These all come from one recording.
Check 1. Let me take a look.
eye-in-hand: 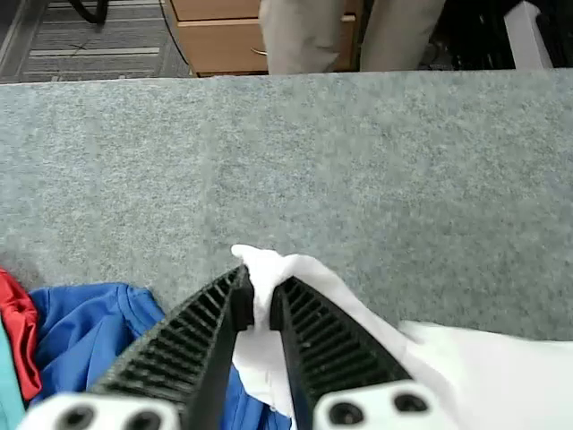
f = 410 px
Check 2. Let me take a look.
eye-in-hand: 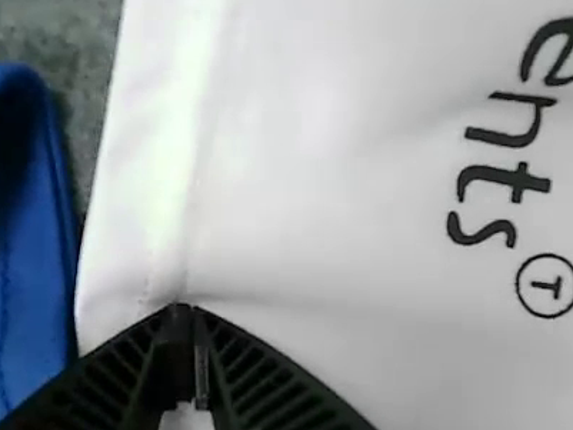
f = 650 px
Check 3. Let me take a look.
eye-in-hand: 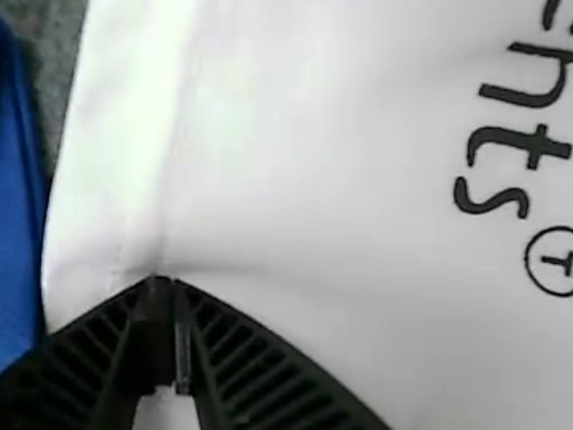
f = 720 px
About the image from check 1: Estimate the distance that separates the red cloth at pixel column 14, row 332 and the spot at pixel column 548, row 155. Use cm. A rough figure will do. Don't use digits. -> Forty-four centimetres
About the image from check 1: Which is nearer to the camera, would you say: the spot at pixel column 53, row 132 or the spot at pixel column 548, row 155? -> The spot at pixel column 548, row 155
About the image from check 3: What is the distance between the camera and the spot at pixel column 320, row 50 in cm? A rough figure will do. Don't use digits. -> Twelve centimetres
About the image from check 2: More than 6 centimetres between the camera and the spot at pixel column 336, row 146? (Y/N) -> Y
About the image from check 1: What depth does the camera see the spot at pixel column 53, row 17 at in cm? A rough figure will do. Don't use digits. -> One hundred forty centimetres
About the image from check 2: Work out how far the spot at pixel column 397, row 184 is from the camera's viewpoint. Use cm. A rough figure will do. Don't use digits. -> Twelve centimetres
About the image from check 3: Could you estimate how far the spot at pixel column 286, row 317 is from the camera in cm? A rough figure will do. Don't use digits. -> Twelve centimetres
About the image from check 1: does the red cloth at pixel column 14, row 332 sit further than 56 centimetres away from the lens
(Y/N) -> N
